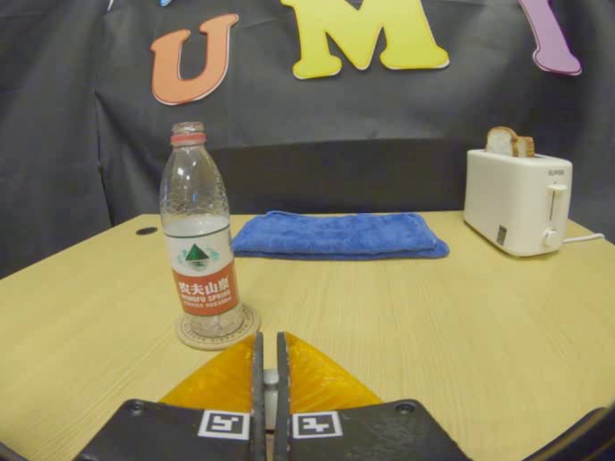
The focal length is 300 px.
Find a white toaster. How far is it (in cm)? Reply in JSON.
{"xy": [517, 193], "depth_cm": 31.4}
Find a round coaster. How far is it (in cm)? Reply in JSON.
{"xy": [197, 341], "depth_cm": 27.1}
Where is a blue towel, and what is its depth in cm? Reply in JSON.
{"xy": [285, 235], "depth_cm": 51.8}
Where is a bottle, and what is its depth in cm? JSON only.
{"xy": [193, 195], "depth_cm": 22.8}
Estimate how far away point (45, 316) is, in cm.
31.8
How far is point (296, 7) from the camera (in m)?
0.536
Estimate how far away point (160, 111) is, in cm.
78.0
